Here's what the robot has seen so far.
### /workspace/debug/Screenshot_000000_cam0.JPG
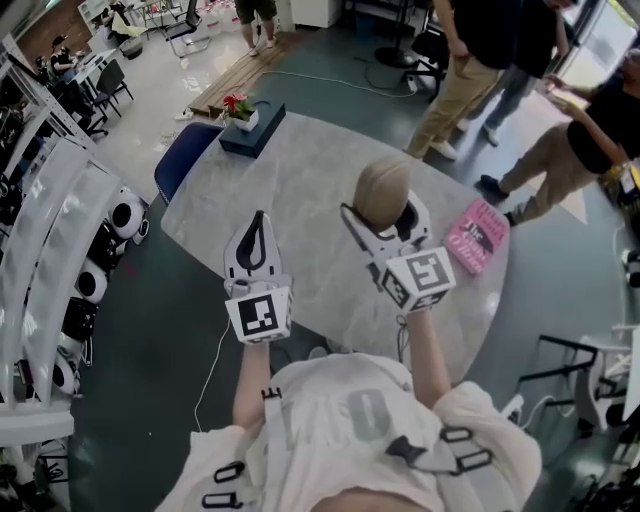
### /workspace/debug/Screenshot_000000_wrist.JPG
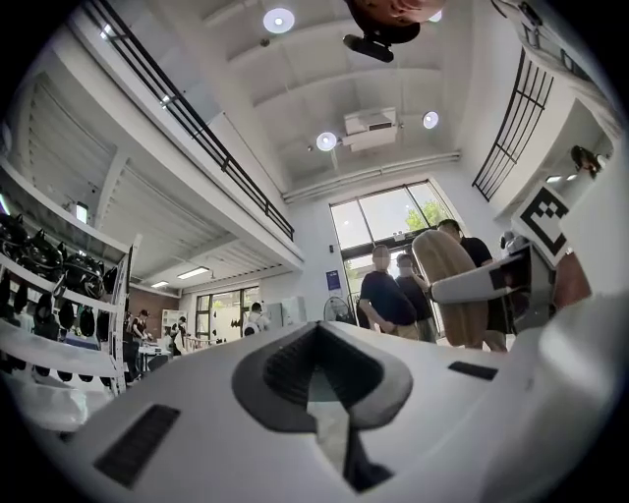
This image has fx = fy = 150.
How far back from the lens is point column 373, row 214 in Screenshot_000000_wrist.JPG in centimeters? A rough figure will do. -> about 411 cm
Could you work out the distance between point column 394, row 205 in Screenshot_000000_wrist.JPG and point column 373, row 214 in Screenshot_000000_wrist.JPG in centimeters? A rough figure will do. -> about 73 cm
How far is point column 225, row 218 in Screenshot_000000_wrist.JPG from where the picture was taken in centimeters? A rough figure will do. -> about 167 cm
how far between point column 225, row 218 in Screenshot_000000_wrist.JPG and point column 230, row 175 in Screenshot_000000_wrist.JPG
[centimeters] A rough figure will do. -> about 95 cm
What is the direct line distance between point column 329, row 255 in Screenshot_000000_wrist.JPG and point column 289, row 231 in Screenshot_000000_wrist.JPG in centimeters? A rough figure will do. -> about 133 cm
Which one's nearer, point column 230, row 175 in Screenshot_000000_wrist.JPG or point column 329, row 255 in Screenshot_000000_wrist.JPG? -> point column 230, row 175 in Screenshot_000000_wrist.JPG
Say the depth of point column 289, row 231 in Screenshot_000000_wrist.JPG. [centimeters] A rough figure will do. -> about 410 cm
